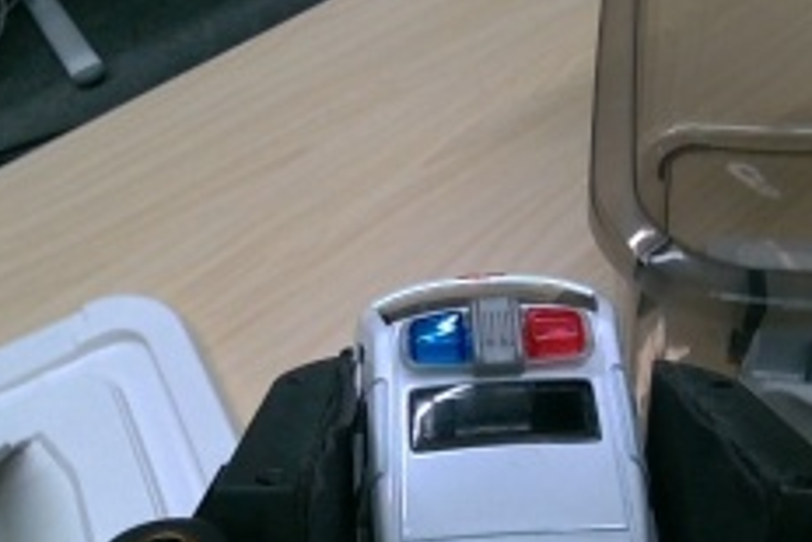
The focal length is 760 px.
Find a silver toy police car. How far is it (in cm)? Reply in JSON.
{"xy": [502, 473], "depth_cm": 9.0}
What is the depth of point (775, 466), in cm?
7.6
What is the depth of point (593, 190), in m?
0.177
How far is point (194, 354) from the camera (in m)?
0.316
